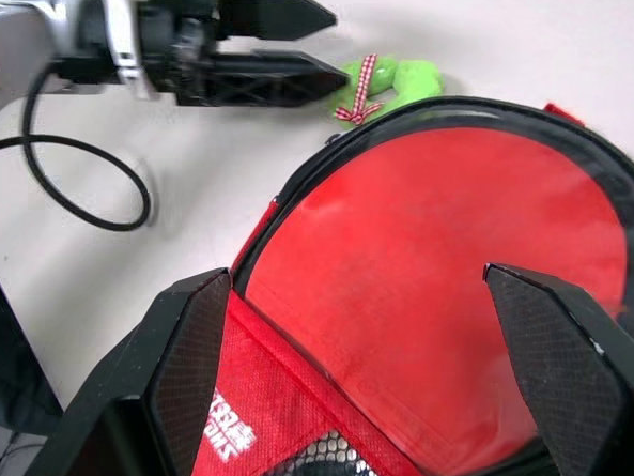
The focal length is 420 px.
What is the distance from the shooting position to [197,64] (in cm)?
22.3

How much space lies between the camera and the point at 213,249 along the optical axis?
0.257m

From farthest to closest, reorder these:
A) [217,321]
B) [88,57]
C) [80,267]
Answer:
[80,267], [88,57], [217,321]

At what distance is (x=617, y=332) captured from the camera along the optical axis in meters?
0.068

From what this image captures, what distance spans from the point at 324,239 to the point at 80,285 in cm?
18.9

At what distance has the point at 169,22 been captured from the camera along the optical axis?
0.217 meters

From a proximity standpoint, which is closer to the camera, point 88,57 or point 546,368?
point 546,368

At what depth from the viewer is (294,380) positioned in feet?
0.547

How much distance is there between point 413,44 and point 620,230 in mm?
181

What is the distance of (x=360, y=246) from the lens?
19.3 centimetres

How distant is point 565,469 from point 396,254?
11.7 centimetres

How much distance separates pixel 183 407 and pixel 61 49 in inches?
9.14

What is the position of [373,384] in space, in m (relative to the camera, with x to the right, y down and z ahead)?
(0.022, 0.056, 0.160)

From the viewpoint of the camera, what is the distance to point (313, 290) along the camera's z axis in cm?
19.1

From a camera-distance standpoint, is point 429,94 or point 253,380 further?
point 429,94

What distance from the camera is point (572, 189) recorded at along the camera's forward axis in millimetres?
165

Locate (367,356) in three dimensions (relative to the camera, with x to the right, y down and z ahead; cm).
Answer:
(2.0, 4.7, 16.7)

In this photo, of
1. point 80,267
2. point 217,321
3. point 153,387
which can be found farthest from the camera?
point 80,267

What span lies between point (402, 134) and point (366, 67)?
5.9 centimetres

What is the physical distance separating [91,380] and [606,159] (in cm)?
18.5

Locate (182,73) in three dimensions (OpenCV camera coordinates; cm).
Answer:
(-7.2, -8.8, 22.6)

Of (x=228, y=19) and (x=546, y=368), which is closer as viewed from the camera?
(x=546, y=368)

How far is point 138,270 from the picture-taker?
274 millimetres
